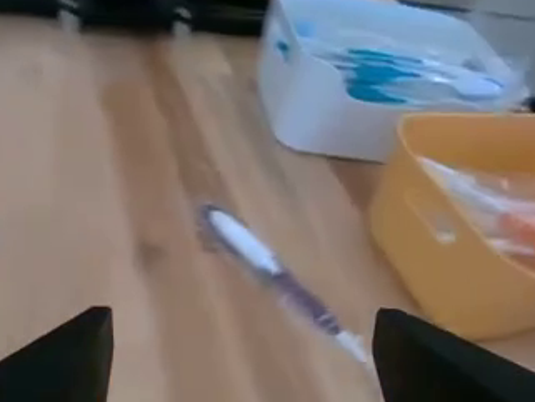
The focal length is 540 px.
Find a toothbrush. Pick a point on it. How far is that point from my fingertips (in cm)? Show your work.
Where the fingertips would meet: pixel (248, 330), depth ≈ 10.9 cm
Toothbrush: pixel (224, 226), depth ≈ 35.4 cm
Forward = object depth − fingertip depth = 35.4 − 10.9 = 24.5 cm
Right of the fingertips ≈ 0.8 cm
Down from the fingertips ≈ -2.6 cm
Total distance = √(forward² + right² + down²) = √(24.5² + 0.8² + (-2.6)²) = 24.7 cm
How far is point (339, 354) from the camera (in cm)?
31.0
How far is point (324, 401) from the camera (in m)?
0.287
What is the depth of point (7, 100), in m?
0.401
